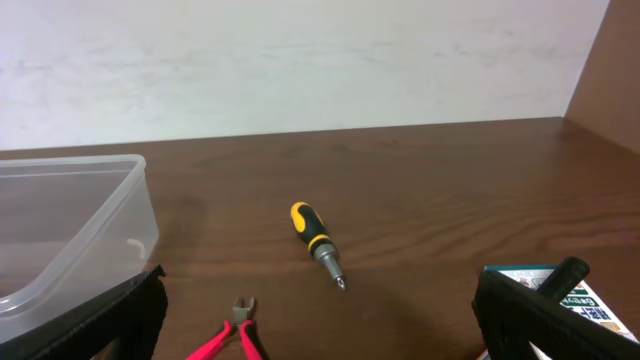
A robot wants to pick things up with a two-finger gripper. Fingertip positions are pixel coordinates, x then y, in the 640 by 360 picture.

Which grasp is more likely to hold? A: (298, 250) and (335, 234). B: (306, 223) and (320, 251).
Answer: A

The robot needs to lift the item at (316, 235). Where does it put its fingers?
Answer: [[297, 251], [337, 236]]

